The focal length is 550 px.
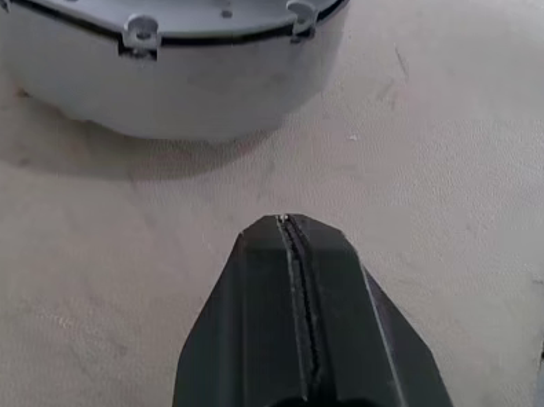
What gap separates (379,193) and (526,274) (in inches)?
1.76

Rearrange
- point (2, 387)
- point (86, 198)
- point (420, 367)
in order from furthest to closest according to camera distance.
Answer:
point (86, 198) > point (2, 387) > point (420, 367)

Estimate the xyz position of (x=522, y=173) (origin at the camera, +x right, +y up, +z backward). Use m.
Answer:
(0.077, 0.009, -0.172)

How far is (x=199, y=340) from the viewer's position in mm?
70

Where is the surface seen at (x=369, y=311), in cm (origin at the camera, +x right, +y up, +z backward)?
(1.2, -1.3, -6.7)

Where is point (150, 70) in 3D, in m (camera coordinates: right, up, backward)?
(-0.028, 0.031, -0.122)

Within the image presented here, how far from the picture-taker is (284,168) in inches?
6.14

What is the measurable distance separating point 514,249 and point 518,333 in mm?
24

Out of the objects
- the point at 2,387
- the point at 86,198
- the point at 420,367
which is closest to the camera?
the point at 420,367

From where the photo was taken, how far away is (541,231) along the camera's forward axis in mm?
161

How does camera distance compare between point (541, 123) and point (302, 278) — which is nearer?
point (302, 278)

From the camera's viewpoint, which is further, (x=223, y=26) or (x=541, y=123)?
(x=541, y=123)

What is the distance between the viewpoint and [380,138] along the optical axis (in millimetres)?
169

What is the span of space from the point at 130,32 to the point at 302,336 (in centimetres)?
8.2

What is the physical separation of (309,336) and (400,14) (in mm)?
178

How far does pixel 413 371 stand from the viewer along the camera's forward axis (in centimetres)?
6.3

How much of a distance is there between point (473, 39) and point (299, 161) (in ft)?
0.321

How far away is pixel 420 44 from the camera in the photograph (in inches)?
7.92

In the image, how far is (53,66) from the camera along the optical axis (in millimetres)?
128

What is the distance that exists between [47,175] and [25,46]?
33 mm

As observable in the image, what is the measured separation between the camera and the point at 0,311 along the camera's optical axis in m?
0.114

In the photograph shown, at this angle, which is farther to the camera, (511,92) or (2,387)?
(511,92)

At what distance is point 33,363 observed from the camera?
110mm
